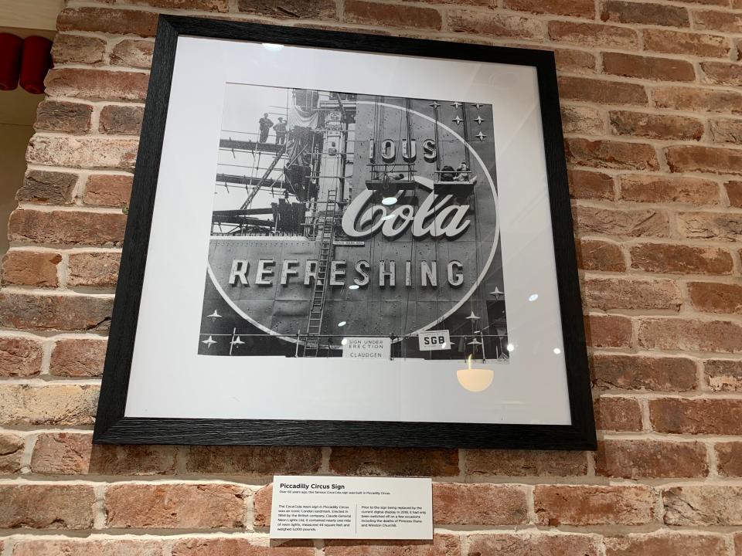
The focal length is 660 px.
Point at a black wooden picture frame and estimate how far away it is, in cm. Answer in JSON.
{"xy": [337, 428], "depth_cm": 103.4}
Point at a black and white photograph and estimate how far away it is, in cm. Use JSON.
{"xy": [345, 247], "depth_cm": 112.7}
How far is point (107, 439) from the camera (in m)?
0.992
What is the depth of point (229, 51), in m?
1.216
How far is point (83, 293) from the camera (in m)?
1.076
